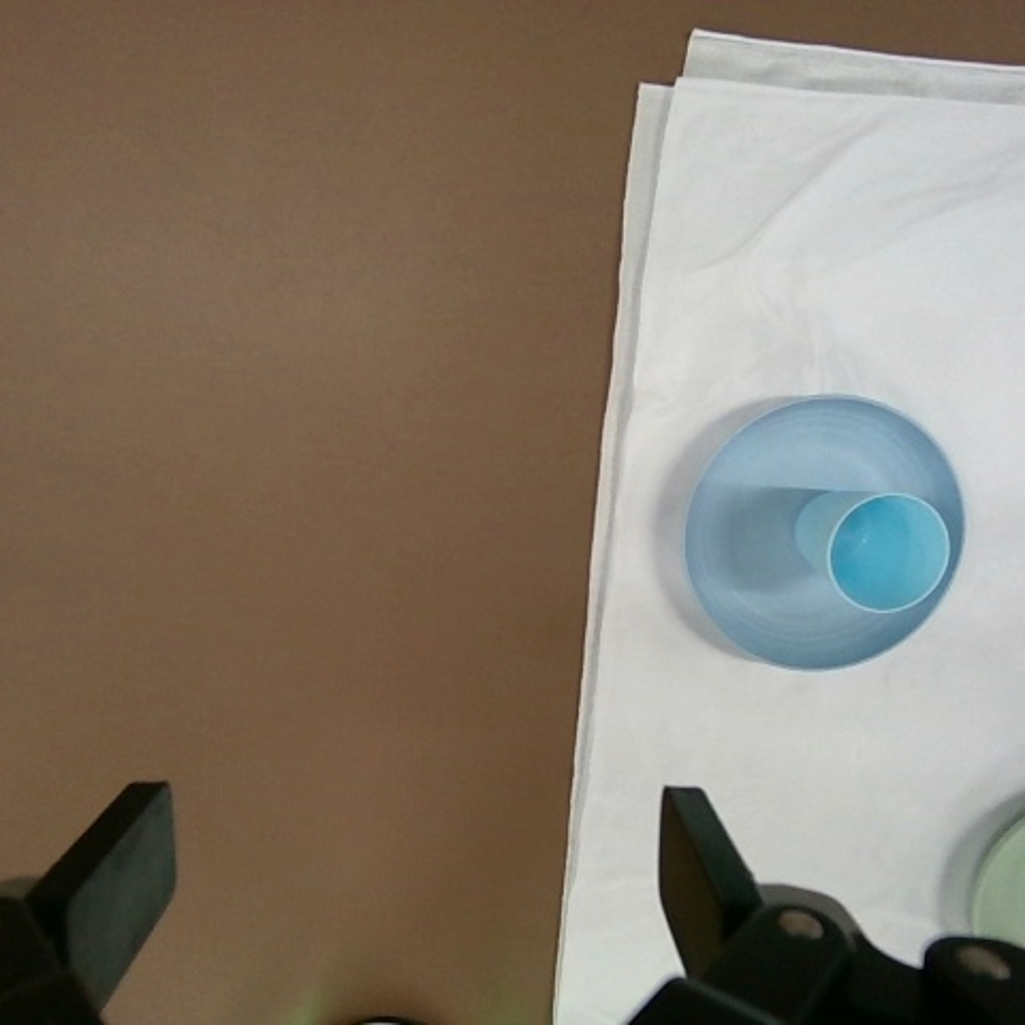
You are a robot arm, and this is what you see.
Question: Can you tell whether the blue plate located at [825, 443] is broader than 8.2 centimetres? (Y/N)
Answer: Y

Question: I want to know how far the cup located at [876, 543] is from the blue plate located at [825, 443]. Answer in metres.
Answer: 0.081

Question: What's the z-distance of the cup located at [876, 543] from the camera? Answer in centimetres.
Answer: 55.2

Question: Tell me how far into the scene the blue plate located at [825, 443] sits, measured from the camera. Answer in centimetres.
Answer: 58.7

